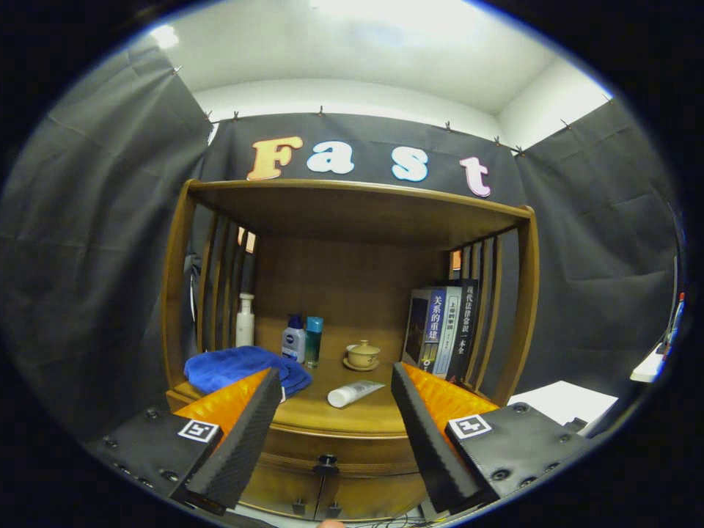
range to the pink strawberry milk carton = pink strawberry milk carton not visible
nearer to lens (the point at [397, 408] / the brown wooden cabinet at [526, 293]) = the brown wooden cabinet at [526, 293]
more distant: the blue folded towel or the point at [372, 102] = the point at [372, 102]
